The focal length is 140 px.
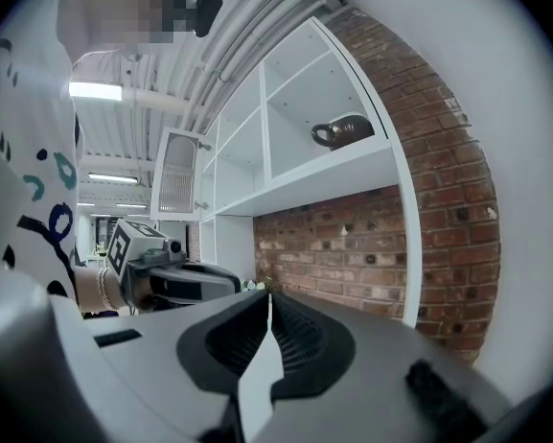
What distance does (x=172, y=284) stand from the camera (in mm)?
126

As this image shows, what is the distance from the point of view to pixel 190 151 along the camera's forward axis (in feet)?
2.816

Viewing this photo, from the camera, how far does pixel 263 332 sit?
9.8cm

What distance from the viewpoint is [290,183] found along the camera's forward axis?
33.1cm

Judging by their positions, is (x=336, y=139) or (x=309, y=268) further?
(x=309, y=268)

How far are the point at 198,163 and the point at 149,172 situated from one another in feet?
12.104

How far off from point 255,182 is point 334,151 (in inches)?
25.63

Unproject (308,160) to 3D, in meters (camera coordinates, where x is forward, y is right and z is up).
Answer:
(0.519, 0.121, 0.230)

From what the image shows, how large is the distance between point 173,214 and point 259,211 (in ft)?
1.818

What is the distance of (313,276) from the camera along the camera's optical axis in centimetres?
62.4

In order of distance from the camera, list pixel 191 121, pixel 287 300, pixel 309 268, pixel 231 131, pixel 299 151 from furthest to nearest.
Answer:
1. pixel 191 121
2. pixel 231 131
3. pixel 309 268
4. pixel 299 151
5. pixel 287 300

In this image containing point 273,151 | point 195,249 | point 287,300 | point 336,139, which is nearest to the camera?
point 287,300

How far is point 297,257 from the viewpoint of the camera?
693 mm

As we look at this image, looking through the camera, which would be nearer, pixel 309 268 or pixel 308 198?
pixel 308 198

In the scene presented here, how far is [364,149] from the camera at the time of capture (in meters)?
0.209

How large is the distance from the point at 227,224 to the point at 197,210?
0.316 m

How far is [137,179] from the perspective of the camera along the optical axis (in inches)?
106.15

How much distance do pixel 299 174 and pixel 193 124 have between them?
7.019 feet

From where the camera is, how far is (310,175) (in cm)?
29.2

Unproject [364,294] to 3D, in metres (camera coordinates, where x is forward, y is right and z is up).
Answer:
(0.461, 0.327, -0.270)

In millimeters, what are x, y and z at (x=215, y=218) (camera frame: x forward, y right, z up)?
(669, -298, 16)

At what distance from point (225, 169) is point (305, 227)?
51.9 cm
